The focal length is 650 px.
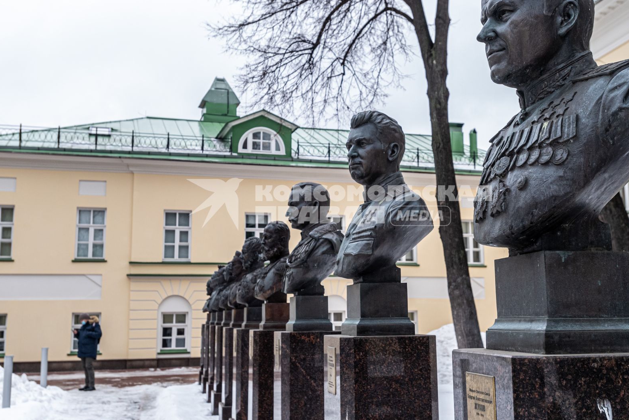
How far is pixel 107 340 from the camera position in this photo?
62.0ft

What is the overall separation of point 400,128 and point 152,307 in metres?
16.5

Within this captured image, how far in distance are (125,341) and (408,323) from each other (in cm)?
1675

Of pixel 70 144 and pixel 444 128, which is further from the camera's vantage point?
pixel 70 144

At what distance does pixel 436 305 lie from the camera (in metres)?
21.1

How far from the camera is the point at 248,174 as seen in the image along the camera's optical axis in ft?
66.9

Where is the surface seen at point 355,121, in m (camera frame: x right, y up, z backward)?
(0.26, 0.57, -4.17)

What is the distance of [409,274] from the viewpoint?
826 inches

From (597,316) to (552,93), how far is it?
785mm

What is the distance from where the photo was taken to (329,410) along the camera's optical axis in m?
3.83

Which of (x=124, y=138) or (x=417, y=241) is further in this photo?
(x=124, y=138)

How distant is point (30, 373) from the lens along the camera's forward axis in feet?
58.7

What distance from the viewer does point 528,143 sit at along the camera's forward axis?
221 cm

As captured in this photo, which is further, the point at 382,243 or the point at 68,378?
the point at 68,378

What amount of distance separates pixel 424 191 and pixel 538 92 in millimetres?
18648

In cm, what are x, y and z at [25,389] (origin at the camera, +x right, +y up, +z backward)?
(-458, -285, -1046)

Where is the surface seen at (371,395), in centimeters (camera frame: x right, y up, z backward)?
(31, -100, -350)

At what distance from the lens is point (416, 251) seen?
2137cm

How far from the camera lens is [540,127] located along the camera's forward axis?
220 cm

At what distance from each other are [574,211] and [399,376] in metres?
1.76

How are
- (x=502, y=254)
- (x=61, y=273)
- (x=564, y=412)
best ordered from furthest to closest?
(x=61, y=273)
(x=502, y=254)
(x=564, y=412)

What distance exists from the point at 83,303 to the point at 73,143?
16.6 feet

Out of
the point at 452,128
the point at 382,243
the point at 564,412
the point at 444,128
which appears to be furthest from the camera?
the point at 452,128
